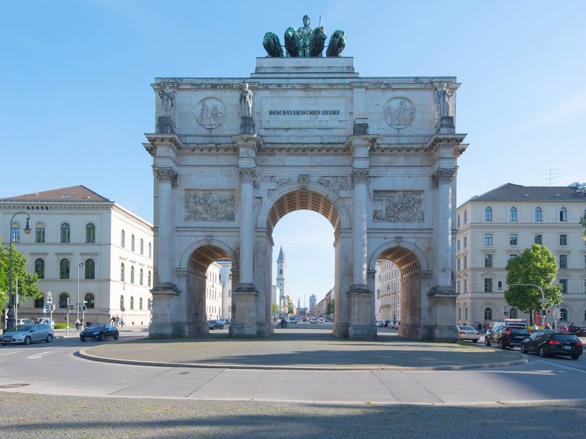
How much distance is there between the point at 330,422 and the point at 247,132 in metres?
29.3

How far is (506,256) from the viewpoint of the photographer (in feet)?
241

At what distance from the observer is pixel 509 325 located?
34.9 m

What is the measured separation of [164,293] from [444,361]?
20.9 metres

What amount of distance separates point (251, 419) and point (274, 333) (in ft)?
121

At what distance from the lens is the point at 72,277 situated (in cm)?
6652

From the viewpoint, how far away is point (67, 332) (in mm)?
50852

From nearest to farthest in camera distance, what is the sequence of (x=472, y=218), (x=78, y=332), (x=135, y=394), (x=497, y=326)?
1. (x=135, y=394)
2. (x=497, y=326)
3. (x=78, y=332)
4. (x=472, y=218)

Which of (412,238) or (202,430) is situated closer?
(202,430)

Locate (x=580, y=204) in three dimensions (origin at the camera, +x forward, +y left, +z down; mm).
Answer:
(73464, -36357, -1943)

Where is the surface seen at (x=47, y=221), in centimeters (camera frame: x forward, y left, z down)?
(6733, 2787, 23)

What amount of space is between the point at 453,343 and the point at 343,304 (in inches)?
310

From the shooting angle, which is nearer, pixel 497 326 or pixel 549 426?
pixel 549 426

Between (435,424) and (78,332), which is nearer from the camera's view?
(435,424)

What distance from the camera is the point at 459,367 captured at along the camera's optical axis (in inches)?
768

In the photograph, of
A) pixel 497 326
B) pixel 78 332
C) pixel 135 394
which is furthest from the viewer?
pixel 78 332

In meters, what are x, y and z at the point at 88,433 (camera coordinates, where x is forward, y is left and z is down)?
(8.87, 3.07, 3.21)

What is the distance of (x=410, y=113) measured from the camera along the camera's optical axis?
130 feet

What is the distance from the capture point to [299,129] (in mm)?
39897

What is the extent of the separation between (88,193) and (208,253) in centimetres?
3362

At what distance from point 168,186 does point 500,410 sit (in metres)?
30.4

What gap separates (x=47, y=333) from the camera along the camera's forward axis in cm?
3689

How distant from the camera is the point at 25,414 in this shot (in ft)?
33.8
